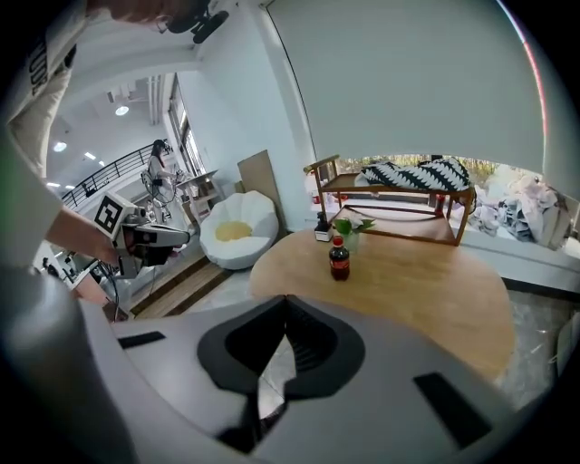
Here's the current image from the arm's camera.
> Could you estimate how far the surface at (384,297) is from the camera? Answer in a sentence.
In camera coordinates, the surface at (384,297) has a depth of 33.0 centimetres.
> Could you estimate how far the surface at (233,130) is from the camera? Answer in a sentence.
In camera coordinates, the surface at (233,130) has a depth of 129.8 centimetres.
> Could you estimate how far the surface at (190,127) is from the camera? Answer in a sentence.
In camera coordinates, the surface at (190,127) has a depth of 198.3 centimetres.
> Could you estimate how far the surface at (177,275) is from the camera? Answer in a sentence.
In camera coordinates, the surface at (177,275) has a depth of 117.9 centimetres.
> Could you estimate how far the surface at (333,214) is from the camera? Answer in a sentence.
In camera coordinates, the surface at (333,214) has a depth of 105.7 centimetres.
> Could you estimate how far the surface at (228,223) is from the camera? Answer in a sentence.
In camera coordinates, the surface at (228,223) has a depth of 147.8 centimetres.
